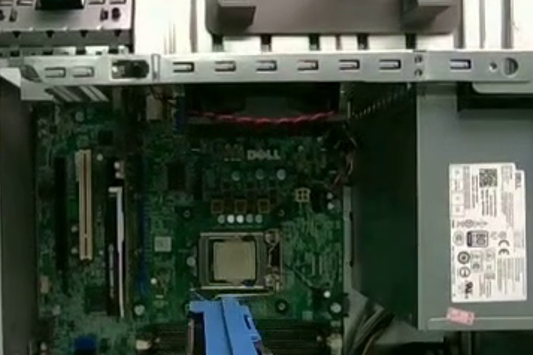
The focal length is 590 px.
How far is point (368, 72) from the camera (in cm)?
31.2
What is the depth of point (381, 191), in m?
0.399
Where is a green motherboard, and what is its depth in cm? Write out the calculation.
Location: (169, 209)
Edge pixels: (39, 254), (346, 251)
Apparent size = √((346 - 39)² + (254 - 251)²) = 307 px
True size ≈ 24.5 cm
Distance = focal length × true size / apparent size = 590 × 24.5 / 307 = 47.1 cm
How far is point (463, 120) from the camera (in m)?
0.328
